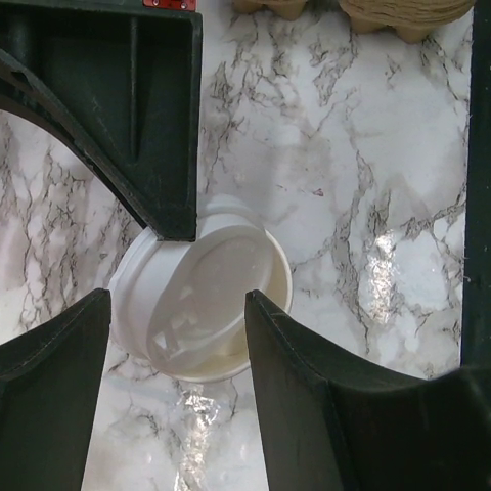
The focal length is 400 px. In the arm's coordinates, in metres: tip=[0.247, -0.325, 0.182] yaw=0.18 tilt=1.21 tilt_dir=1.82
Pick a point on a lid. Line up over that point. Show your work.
Lid: at (178, 294)
Spot straight below the gripper: (190, 312)
Gap right in the image ≈ -0.004 m
Gap up in the image ≈ 0.007 m
Image right, in the arm's axes = (cos(yaw), sin(yaw)) = (cos(0.18), sin(0.18)) = (0.984, 0.179)
Image up, in the arm's axes = (-sin(yaw), cos(yaw)) = (-0.179, 0.984)
Move = gap right × image right + gap up × image up = -0.004 × (0.984, 0.179) + 0.007 × (-0.179, 0.984) = (-0.005, 0.006) m
Target = tip + move = (0.247, -0.325) + (-0.005, 0.006) = (0.242, -0.319) m
Distance to move = √((-0.005)² + 0.006²) = 0.008 m
Lined up before moving (within 0.02 m)? 0.008 < 0.02, so yes
